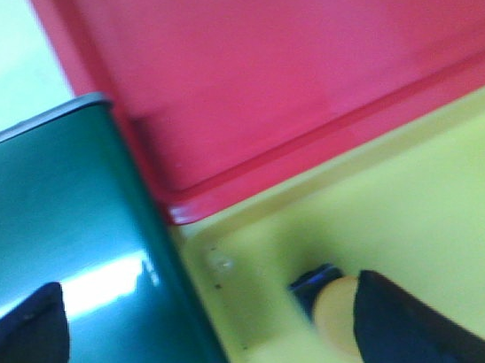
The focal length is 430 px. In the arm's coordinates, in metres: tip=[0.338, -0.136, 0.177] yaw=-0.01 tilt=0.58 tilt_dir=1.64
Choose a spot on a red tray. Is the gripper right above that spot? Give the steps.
Red tray: pixel (280, 88)
Spot straight below the gripper: (226, 298)
Offset right in the picture ≈ 0.040 m
Offset up in the picture ≈ 0.129 m
Picture right, in the arm's axes = (cos(yaw), sin(yaw)) = (cos(-0.01), sin(-0.01)) = (1.000, -0.010)
Picture up, in the arm's axes = (-sin(yaw), cos(yaw)) = (0.010, 1.000)
Move = offset right × picture right + offset up × picture up = 0.040 × (1.000, -0.010) + 0.129 × (0.010, 1.000) = (0.041, 0.129) m
Target = tip + move = (0.338, -0.136) + (0.041, 0.129) = (0.379, -0.007) m
Distance to move = √(0.041² + 0.129²) = 0.135 m
Lined up (within 0.02 m)? 0.135 ≥ 0.02, so no
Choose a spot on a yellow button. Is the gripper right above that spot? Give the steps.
Yellow button: pixel (335, 311)
Spot straight below the gripper: (226, 298)
Offset right in the picture ≈ 0.056 m
Offset up in the picture ≈ -0.007 m
Picture right, in the arm's axes = (cos(yaw), sin(yaw)) = (cos(-0.01), sin(-0.01)) = (1.000, -0.010)
Picture up, in the arm's axes = (-sin(yaw), cos(yaw)) = (0.010, 1.000)
Move = offset right × picture right + offset up × picture up = 0.056 × (1.000, -0.010) + (-0.007) × (0.010, 1.000) = (0.056, -0.008) m
Target = tip + move = (0.338, -0.136) + (0.056, -0.008) = (0.394, -0.144) m
Distance to move = √(0.056² + (-0.008)²) = 0.057 m
Lined up (within 0.02 m)? 0.057 ≥ 0.02, so no
